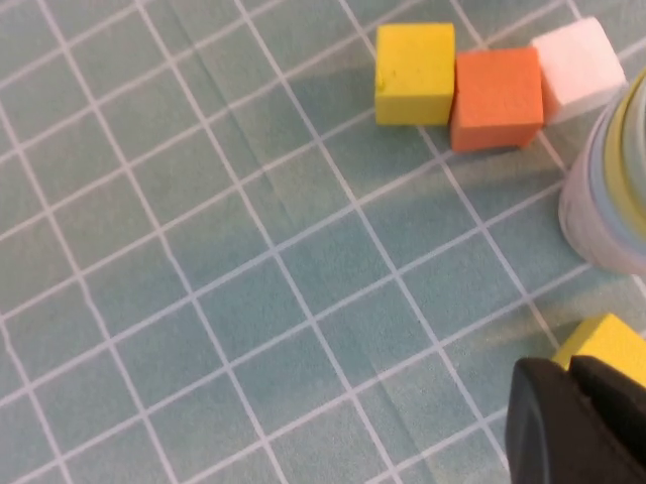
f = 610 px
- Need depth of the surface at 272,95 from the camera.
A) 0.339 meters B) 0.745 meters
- A
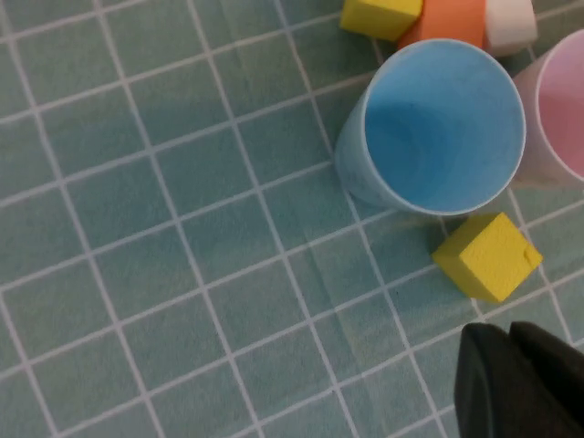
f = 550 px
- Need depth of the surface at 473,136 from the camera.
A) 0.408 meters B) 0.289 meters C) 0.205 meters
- B
